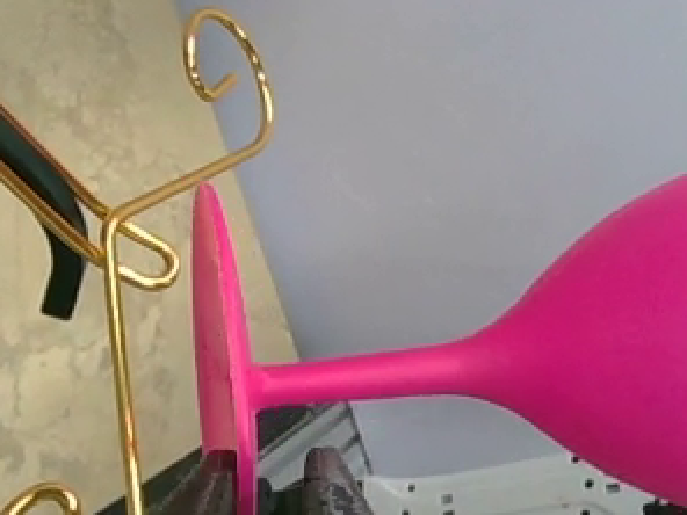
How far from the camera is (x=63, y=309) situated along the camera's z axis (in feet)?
0.927

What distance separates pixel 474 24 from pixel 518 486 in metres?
0.446

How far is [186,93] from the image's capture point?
2.883ft

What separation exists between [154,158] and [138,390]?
0.721 ft

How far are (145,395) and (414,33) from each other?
1.378ft

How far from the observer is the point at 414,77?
86.6 centimetres

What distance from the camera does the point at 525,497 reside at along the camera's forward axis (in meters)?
0.563

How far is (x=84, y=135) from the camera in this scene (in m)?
0.720

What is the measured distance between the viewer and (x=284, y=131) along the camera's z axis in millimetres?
927

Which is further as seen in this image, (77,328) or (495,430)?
(495,430)

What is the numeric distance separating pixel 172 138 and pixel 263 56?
0.153 metres

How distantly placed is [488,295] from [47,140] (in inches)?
16.75

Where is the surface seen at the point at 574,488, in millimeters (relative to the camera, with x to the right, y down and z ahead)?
(143, 143, 554)

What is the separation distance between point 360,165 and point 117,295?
0.654 metres

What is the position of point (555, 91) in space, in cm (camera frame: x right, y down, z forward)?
(18.8, -14.6, 81.3)

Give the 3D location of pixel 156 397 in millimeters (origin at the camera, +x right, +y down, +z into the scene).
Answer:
(-148, 111, 703)

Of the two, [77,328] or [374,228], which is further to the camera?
[374,228]

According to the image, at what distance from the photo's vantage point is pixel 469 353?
168 mm

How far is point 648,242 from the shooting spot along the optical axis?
0.565 ft

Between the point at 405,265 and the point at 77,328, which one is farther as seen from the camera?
the point at 405,265

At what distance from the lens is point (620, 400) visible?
0.164 m
